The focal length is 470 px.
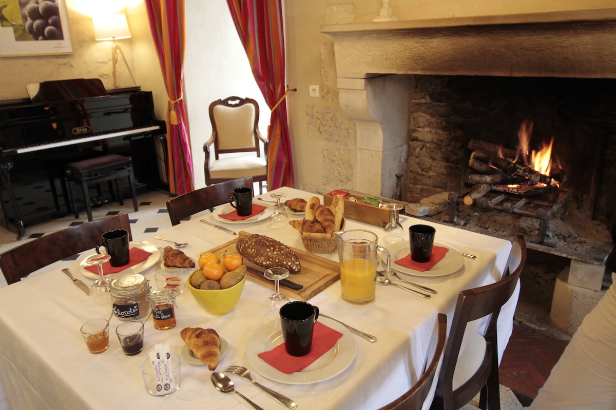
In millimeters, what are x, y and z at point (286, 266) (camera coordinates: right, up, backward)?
(-63, -177, -1347)

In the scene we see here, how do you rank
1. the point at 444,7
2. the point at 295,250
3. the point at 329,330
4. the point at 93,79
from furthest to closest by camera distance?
the point at 93,79
the point at 444,7
the point at 295,250
the point at 329,330

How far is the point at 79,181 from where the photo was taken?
3746mm

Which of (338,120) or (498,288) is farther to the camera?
(338,120)

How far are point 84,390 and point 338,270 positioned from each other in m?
0.72

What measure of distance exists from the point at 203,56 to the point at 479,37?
2779 millimetres

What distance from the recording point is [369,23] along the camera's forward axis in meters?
2.60

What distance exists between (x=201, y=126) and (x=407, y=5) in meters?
2.44

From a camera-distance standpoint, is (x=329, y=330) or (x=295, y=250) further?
(x=295, y=250)

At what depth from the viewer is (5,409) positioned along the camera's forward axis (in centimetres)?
127

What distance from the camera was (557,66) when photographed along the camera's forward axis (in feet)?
7.09

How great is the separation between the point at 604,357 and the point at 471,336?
34 cm

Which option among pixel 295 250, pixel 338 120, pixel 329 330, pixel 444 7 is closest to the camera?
pixel 329 330

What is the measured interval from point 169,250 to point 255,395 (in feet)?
2.15

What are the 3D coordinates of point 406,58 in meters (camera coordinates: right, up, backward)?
(0.55, 0.82, -2.62)

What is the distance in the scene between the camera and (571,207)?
8.89 ft

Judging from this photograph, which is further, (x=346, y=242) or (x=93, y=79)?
(x=93, y=79)

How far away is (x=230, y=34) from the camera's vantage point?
4.45 metres

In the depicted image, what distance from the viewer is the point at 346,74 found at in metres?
2.92

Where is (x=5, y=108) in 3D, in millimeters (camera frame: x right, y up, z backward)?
(-2227, 712, -3430)

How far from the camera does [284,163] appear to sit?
3662 millimetres

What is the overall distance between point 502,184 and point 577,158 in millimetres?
424

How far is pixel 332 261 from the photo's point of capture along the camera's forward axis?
4.73ft
